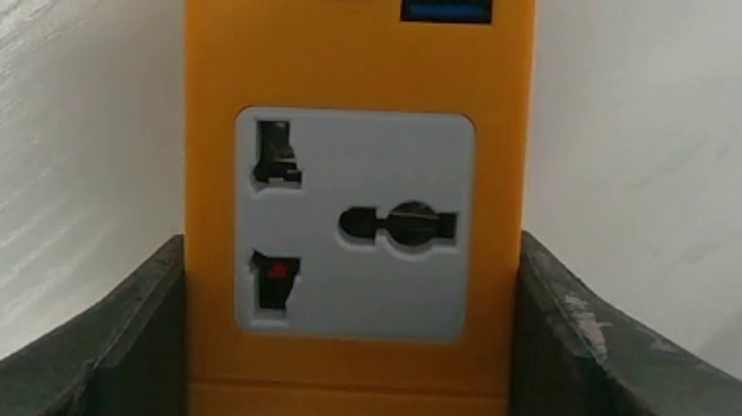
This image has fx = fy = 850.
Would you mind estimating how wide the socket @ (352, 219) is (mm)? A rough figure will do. ~33 mm
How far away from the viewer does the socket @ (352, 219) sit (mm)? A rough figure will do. ~120 mm
